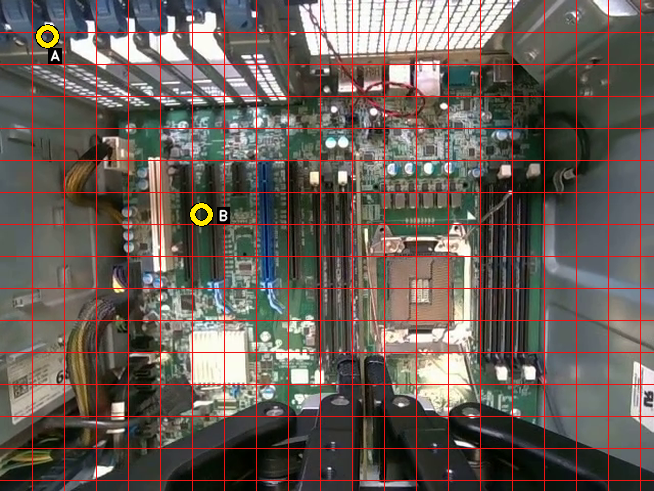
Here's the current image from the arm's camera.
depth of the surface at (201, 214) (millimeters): 313
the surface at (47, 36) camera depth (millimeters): 197
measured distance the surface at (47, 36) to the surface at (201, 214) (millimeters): 146
